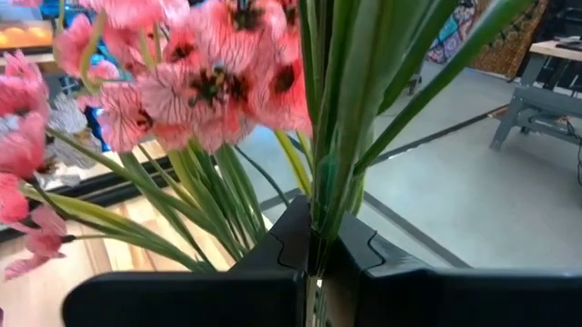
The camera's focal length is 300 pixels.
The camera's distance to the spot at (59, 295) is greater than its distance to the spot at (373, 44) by 1.0 feet.
